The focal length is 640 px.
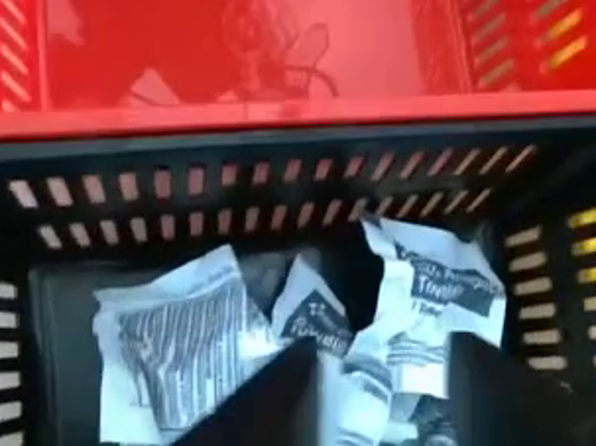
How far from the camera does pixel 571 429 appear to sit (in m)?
0.067

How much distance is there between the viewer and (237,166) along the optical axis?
13.0cm

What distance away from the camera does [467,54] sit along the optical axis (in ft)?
0.636

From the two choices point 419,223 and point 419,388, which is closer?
point 419,388

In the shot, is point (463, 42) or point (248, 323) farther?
point (463, 42)

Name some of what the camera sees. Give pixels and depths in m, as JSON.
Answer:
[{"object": "black tray", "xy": [278, 169], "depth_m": 0.134}]

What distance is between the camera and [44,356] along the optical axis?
0.513 ft

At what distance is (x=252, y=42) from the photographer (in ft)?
0.610

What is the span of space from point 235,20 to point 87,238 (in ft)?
0.255

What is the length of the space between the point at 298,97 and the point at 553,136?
0.243 ft

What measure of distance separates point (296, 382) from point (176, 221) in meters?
0.075

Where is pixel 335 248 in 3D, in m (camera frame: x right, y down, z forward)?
(0.010, 0.007, 0.173)

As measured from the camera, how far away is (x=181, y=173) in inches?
5.10

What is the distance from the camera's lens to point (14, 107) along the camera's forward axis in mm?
156

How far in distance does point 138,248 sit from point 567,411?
115 millimetres

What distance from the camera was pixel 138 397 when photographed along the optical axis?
135 millimetres

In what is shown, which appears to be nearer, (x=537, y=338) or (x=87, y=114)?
(x=87, y=114)

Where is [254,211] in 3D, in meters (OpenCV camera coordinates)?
(-0.010, -0.003, 0.153)
